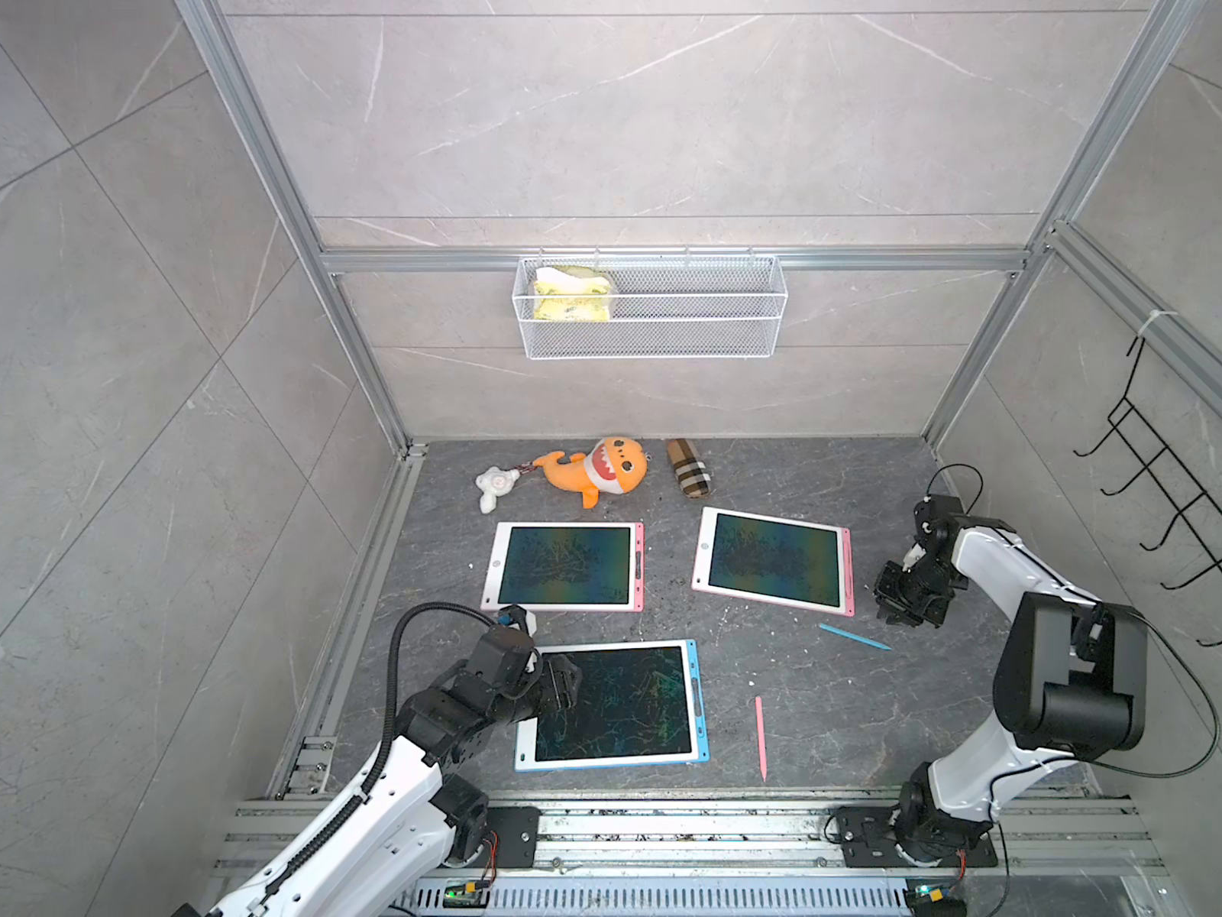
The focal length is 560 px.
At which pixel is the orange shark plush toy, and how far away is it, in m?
(616, 465), 1.073 m
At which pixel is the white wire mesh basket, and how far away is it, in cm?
(598, 305), 88.1 cm
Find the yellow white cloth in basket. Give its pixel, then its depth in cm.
(567, 294), 88.6 cm
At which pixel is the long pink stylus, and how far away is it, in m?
(763, 738), 0.834 m
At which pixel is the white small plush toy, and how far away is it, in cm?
(493, 482), 109.9 cm
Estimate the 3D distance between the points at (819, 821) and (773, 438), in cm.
73.8
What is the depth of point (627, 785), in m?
0.795
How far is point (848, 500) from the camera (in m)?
1.130
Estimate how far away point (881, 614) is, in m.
0.872
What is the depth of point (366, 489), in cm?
118.2
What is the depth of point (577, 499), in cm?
111.7
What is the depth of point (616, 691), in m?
0.873
